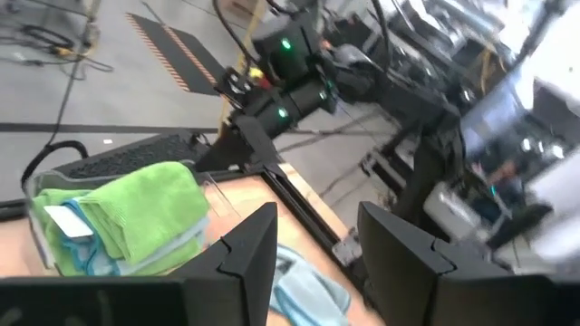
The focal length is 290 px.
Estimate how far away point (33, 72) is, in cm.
173.0
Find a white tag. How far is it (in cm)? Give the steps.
Location: (63, 220)
Endpoints: (52, 205), (83, 237)
Size in the image = sqrt((83 - 52)**2 + (237 - 205)**2) = 45 px
Real size ~ 5.2 cm
Depth = focal length * real size / size in the image = 290 * 5.2 / 45 = 33.5 cm
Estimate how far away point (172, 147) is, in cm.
113.4
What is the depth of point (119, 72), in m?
2.248
